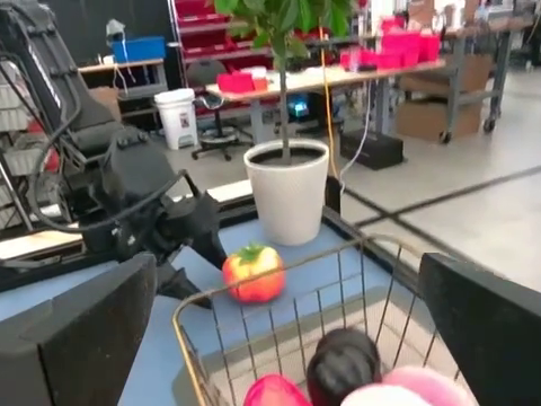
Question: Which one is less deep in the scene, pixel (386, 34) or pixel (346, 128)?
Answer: pixel (386, 34)

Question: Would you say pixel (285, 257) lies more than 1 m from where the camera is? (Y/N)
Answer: N

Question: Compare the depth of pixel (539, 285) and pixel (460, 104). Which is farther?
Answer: pixel (460, 104)

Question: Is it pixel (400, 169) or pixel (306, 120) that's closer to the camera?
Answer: pixel (400, 169)

